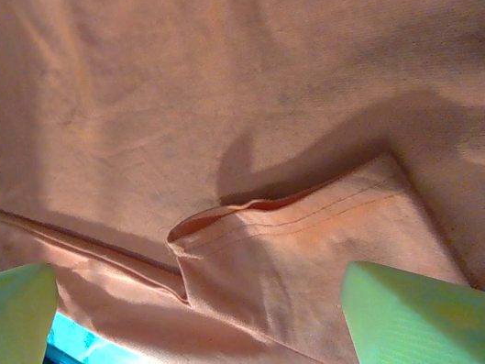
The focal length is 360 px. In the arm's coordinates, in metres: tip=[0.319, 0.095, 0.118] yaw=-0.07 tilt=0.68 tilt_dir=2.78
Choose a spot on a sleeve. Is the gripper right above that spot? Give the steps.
Sleeve: pixel (302, 236)
Where the gripper would land: (334, 169)
Gap right in the picture ≈ -0.013 m
Gap up in the picture ≈ -0.042 m
Picture right, in the arm's axes = (cos(yaw), sin(yaw)) = (cos(-0.07), sin(-0.07)) = (0.998, -0.070)
Picture up, in the arm's axes = (-sin(yaw), cos(yaw)) = (0.070, 0.998)
Move = gap right * picture right + gap up * picture up = -0.013 * (0.998, -0.070) + (-0.042) * (0.070, 0.998) = (-0.016, -0.041) m
Target = tip + move = (0.319, 0.095) + (-0.016, -0.041) = (0.303, 0.054) m
Distance to move = sqrt((-0.016)^2 + (-0.041)^2) = 0.044 m
Lined up (within 0.02 m)? 0.044 >= 0.02, so no
